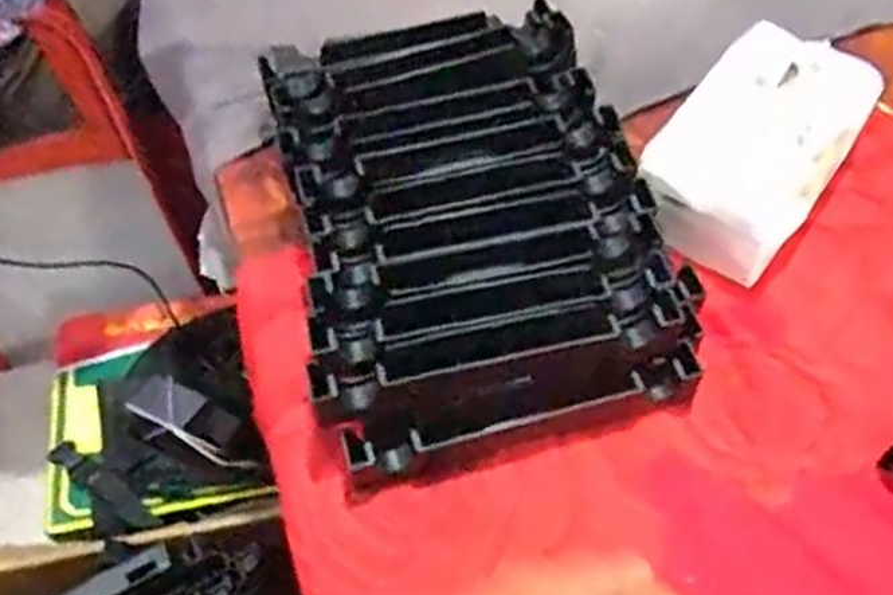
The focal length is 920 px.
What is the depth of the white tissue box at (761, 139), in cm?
57.2
